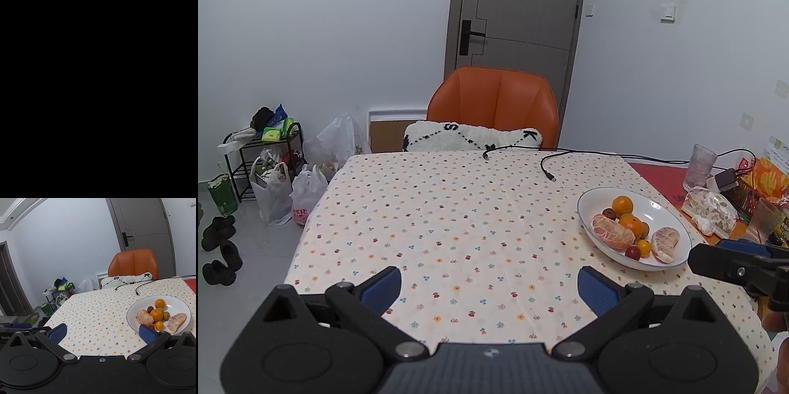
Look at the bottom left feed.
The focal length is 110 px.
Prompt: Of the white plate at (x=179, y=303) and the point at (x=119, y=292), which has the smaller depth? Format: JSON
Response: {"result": "white plate at (x=179, y=303)"}

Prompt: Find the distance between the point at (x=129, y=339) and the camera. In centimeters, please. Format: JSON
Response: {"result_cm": 30.0}

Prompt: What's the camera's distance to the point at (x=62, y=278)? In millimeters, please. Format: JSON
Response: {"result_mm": 2054}

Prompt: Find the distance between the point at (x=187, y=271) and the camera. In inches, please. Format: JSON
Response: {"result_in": 44.3}

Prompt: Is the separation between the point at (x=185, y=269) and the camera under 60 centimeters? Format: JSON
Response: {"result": false}

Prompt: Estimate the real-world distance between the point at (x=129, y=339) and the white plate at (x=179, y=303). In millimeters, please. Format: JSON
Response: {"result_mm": 210}

